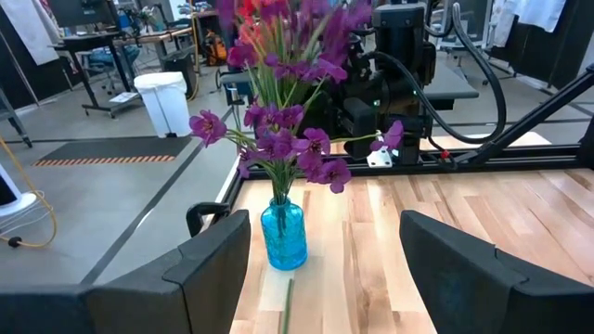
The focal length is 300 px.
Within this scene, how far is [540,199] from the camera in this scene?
1.770 ft

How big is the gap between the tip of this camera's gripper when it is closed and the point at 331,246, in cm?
39.5

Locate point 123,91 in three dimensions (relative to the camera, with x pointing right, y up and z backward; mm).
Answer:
(-2529, 1129, -4293)

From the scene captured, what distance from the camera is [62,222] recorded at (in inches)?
79.97

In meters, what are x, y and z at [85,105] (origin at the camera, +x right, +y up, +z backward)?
(-2.938, 0.887, -4.090)

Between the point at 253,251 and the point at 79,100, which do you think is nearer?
the point at 253,251

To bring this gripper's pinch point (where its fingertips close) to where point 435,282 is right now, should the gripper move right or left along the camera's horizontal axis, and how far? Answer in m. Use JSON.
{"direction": "right", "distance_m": 0.028}

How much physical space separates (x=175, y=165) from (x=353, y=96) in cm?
250.6

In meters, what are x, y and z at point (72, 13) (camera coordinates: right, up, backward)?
(-2.502, 1.726, -3.282)

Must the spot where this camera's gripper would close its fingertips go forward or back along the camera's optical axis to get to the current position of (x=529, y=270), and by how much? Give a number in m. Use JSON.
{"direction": "back", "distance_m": 0.046}

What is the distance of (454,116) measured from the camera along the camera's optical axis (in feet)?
9.951

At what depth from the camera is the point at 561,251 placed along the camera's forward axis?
17.19 inches

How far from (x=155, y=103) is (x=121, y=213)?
1.250 meters

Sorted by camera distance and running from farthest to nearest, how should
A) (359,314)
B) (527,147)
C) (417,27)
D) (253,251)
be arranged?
(527,147) → (253,251) → (359,314) → (417,27)

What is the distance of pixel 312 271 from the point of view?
44.7 cm

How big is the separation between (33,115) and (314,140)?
5.419 m

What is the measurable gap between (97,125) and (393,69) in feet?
13.566

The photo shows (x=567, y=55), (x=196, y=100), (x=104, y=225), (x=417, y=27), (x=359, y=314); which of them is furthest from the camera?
(x=196, y=100)

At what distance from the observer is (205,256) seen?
70 mm

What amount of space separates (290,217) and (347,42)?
242mm

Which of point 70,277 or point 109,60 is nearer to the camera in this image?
point 70,277

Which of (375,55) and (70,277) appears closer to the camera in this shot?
(375,55)

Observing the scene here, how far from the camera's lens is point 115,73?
4.532m

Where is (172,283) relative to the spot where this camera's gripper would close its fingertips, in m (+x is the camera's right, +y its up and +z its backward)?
(-0.035, -0.003, 0.052)

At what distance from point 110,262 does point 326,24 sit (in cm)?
188.8

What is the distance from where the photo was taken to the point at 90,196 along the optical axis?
7.504ft

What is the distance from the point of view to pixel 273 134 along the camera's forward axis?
0.278m
